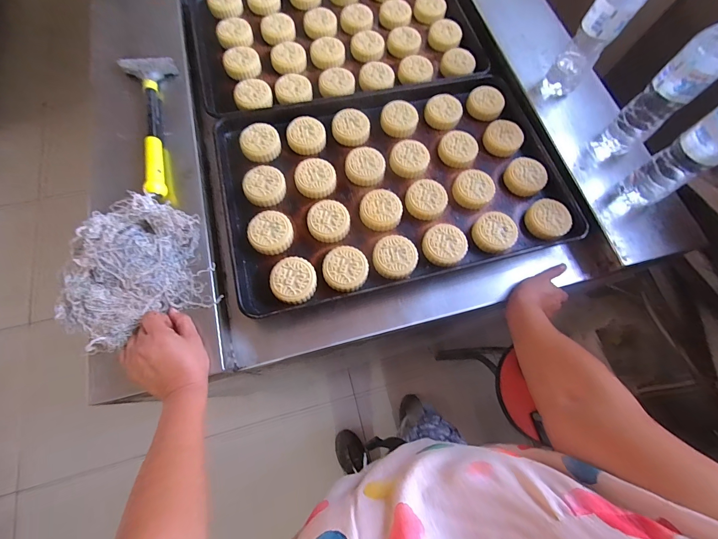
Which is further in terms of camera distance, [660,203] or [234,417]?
[234,417]

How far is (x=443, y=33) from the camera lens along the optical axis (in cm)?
71.6

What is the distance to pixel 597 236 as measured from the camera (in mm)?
573

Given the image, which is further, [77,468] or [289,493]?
[77,468]

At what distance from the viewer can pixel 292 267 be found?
1.669ft

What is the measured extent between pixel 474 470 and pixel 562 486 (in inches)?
2.59

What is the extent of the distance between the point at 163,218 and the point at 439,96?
0.55 m

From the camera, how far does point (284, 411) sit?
120.7cm

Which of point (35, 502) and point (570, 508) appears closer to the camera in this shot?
point (570, 508)

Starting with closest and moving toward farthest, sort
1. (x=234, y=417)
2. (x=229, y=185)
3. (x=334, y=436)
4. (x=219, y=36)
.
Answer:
(x=229, y=185), (x=219, y=36), (x=234, y=417), (x=334, y=436)

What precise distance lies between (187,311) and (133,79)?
0.48 m

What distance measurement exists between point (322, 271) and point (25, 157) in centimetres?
185.0

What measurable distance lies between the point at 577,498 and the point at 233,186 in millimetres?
606

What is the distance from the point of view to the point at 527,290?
52.9 cm

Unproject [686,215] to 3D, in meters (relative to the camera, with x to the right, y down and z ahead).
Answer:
(0.581, -0.096, 0.577)

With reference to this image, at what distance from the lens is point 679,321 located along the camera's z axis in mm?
712

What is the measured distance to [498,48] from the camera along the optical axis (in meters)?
0.69

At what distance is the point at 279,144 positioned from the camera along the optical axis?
0.61 meters

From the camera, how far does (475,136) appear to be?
0.64 meters

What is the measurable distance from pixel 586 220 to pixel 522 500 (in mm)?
500

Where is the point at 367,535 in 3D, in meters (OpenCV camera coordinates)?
(0.006, 0.203, 0.248)

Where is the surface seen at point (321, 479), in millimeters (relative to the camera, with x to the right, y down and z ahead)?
(-135, 759, 1178)

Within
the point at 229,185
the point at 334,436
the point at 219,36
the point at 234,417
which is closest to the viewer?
the point at 229,185
